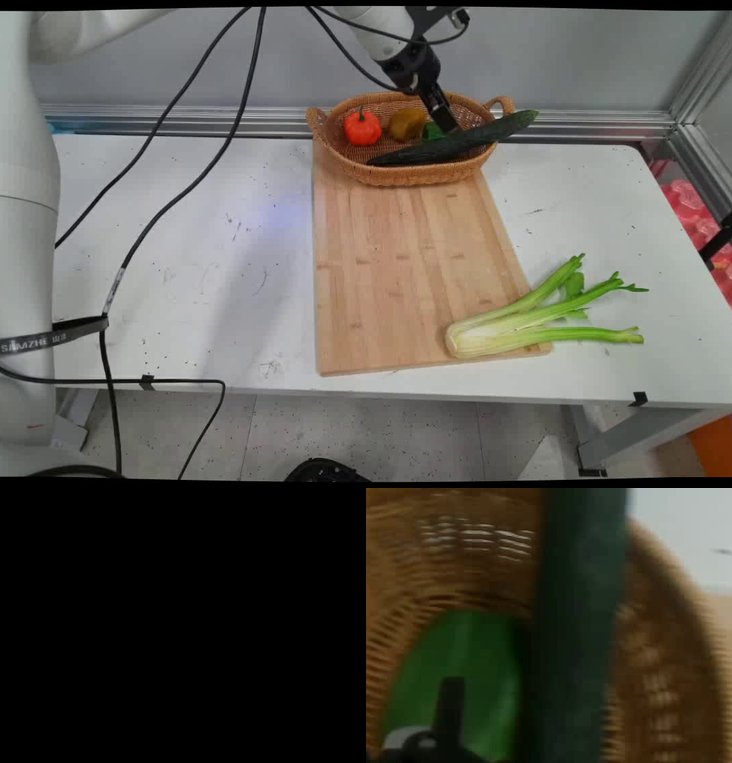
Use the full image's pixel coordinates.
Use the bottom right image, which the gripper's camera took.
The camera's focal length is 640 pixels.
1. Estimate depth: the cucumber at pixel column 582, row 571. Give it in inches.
9.9 inches
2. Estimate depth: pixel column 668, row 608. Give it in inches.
12.2 inches
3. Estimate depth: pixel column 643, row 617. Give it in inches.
12.7 inches
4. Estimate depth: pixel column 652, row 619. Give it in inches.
12.5 inches
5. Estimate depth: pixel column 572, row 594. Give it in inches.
10.0 inches
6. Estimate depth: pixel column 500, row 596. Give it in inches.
13.9 inches
